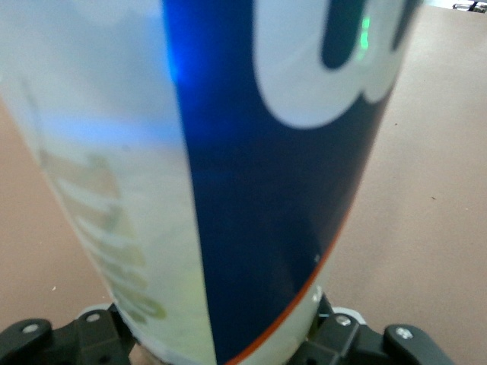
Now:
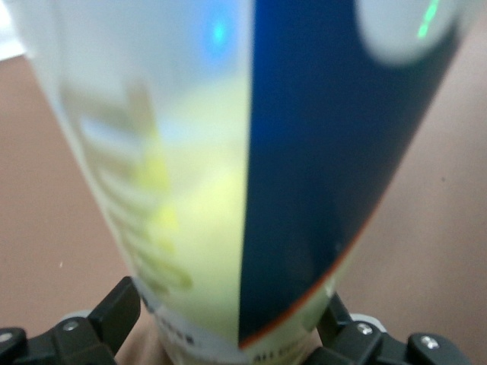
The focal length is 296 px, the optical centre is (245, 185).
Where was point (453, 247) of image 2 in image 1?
[442, 268]
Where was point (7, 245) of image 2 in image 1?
[0, 268]
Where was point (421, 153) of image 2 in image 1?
[412, 172]
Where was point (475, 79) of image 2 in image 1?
[466, 95]
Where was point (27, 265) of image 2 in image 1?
[19, 288]
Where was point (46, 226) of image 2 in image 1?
[39, 248]
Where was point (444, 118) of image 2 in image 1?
[435, 135]
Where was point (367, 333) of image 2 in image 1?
on the gripper
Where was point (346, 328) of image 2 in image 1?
on the gripper
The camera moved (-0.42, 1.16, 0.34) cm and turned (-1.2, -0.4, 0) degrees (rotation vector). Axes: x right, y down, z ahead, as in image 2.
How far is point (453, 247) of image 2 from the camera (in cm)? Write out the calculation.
In image 1: (442, 268)
Lens distortion: small
With the camera's turn undone = (442, 268) rotated by (1.2, 0.4, 0) degrees = (444, 262)
Shift in y = 262 - 247 = 15 px
Pixels from centre = 262 - 185 = 77 px
Depth = (focal length * move down - pixels from centre * move ahead) / shift = (296 * 1.16 - 77 * 0.34) / 15 = (343.36 - 26.18) / 15 = 317.18 / 15 = 21.1 cm
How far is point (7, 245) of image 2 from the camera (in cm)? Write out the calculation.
In image 1: (0, 268)
Lens distortion: small
With the camera's turn undone = (0, 268) rotated by (1.2, 0.4, 0) degrees = (5, 261)
Shift in y = 261 - 245 = 16 px
Pixels from centre = 261 - 185 = 76 px
Depth = (focal length * move down - pixels from centre * move ahead) / shift = (296 * 1.16 - 76 * 0.34) / 16 = (343.36 - 25.84) / 16 = 317.52 / 16 = 19.8 cm
